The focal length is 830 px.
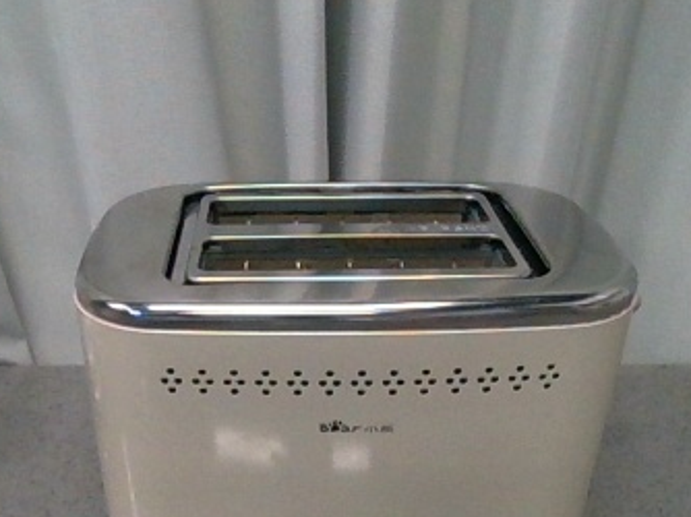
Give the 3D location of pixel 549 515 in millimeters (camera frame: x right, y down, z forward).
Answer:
(97, 122, 389)

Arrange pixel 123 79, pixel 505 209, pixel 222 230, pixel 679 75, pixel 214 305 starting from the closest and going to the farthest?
pixel 214 305 < pixel 222 230 < pixel 505 209 < pixel 123 79 < pixel 679 75

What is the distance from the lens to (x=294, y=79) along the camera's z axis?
1.811 ft

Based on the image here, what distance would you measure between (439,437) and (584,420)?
6.5 cm

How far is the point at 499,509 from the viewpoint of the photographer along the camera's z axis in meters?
0.381

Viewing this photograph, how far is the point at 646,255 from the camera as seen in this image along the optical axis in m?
0.647

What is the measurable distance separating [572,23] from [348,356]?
316mm

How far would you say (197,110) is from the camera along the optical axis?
0.546 m

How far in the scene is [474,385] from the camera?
1.145 feet

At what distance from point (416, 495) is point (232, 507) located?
8.5 cm

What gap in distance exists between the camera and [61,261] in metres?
0.596

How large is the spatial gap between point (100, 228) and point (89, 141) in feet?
0.545

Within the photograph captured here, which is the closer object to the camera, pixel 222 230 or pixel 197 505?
pixel 197 505

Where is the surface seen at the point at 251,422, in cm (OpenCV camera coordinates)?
(-4.1, 7.1, 34.8)

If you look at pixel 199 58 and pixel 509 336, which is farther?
pixel 199 58

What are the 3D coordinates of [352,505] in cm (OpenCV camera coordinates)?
(0.3, 11.4, 37.1)

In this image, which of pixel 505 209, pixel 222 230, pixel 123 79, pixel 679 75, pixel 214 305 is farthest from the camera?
pixel 679 75

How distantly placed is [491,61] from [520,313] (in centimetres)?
29.9

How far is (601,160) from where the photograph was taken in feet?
2.108

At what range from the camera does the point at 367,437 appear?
354 millimetres

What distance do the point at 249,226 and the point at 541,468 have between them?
0.176 meters

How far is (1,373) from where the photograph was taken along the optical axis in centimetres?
59.9
